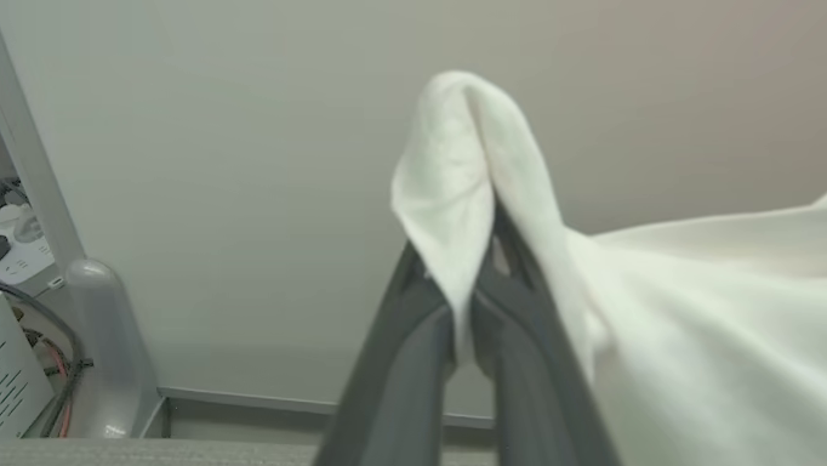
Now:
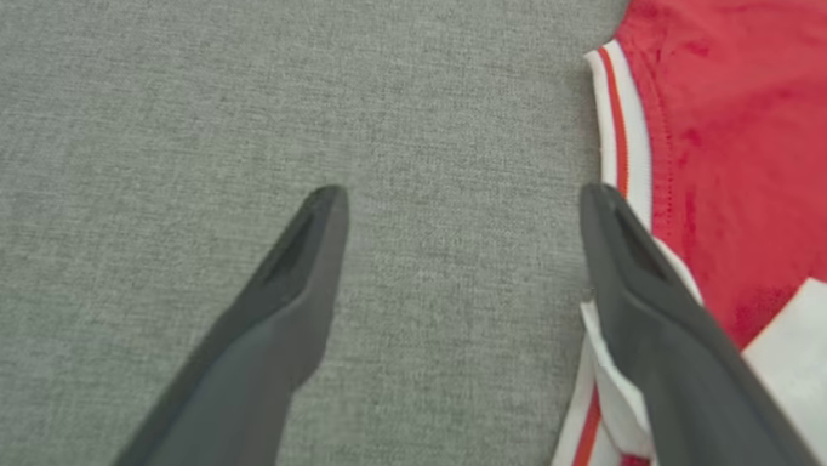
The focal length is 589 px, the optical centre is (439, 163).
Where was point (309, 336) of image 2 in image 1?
moved
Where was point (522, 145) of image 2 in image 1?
out of view
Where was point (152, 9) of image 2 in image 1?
out of view
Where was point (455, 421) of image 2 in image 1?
out of view
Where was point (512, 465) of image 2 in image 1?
out of view
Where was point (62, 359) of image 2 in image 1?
out of view
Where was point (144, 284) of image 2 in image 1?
out of view
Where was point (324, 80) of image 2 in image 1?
out of view
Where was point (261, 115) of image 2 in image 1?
out of view
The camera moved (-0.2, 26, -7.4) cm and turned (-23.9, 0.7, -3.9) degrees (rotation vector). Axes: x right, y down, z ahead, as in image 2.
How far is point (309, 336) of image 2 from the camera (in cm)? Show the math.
Same point in image 1: it moved, so can't triangulate
Depth ≈ 8.3 cm
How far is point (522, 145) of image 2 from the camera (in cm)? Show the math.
Same point in image 1: out of view, so can't triangulate
Depth ≈ 18.3 cm
